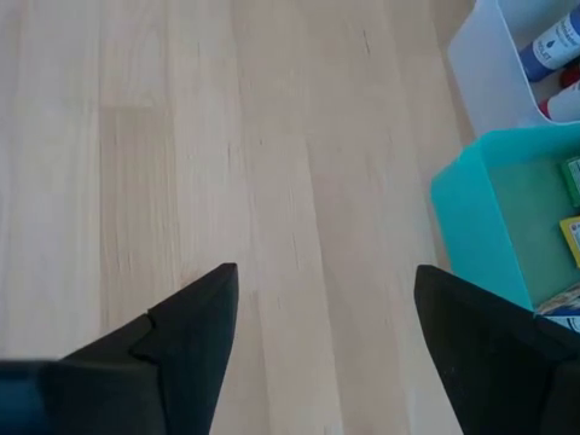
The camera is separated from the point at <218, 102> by 11 in.
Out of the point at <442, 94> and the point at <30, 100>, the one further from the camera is the point at <442, 94>.
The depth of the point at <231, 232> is 10 in.
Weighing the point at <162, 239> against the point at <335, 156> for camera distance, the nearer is the point at <162, 239>.
